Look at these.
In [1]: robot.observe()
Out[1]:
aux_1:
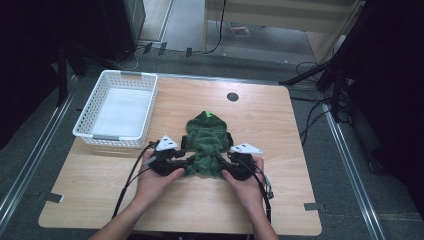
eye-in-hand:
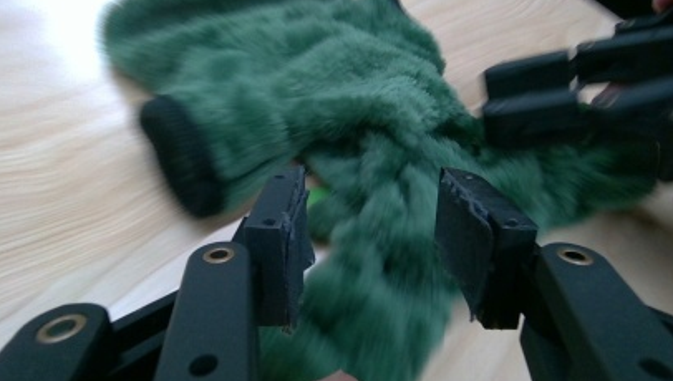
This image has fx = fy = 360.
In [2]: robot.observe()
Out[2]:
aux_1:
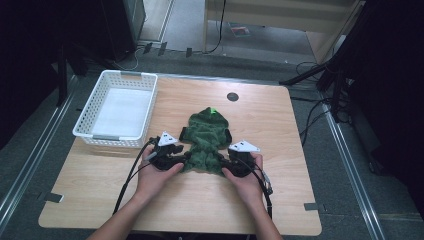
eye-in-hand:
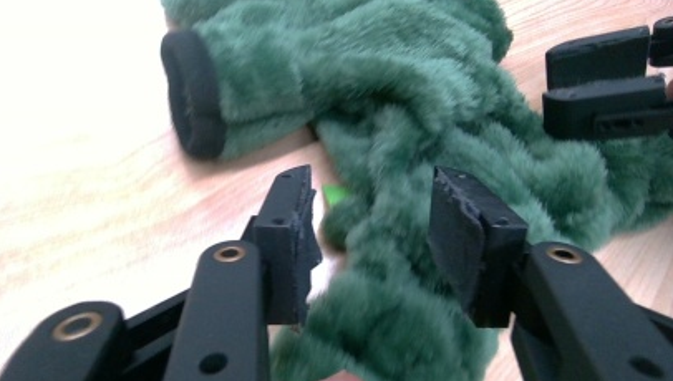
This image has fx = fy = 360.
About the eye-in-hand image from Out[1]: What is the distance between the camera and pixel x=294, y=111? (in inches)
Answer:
6.0 inches.
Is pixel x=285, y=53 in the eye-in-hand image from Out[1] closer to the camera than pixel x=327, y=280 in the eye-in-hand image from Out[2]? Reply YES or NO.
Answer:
NO.
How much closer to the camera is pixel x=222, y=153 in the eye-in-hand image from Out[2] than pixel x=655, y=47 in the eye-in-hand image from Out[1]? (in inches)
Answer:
0.9 inches.
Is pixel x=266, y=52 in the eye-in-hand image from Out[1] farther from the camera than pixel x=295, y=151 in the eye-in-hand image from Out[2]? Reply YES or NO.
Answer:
YES.
